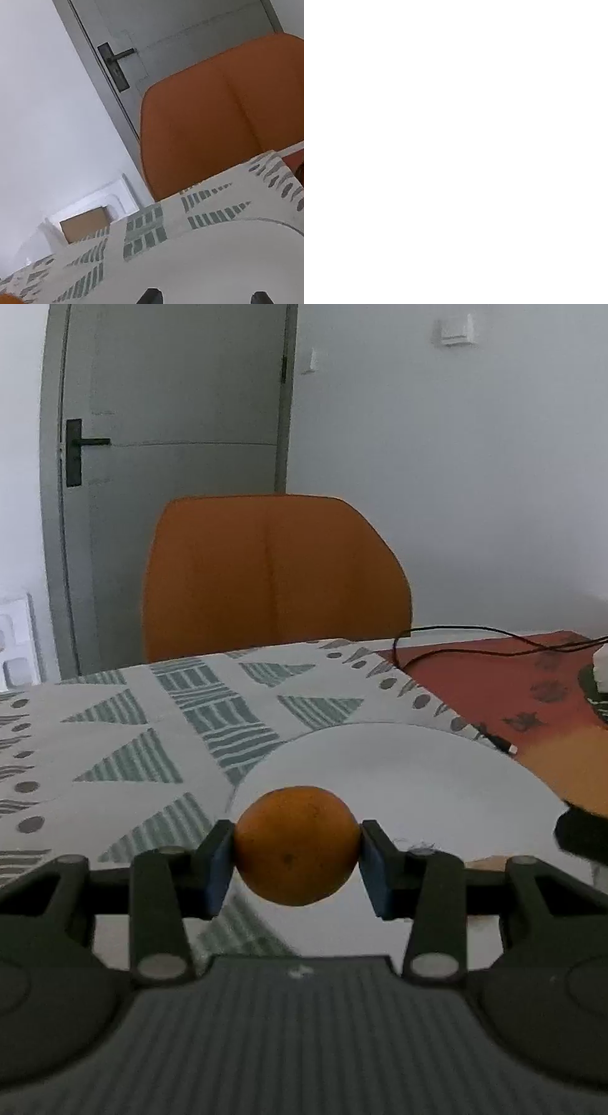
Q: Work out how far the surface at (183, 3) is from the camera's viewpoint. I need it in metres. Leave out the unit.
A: 1.63
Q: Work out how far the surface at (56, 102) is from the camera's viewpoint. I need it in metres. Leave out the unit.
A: 1.73
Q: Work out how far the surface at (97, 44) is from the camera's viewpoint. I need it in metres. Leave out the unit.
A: 1.67
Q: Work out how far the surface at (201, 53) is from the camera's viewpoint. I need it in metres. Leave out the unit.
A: 1.67
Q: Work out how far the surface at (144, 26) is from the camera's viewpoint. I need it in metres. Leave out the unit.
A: 1.65
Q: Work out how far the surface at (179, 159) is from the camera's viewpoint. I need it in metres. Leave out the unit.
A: 0.75
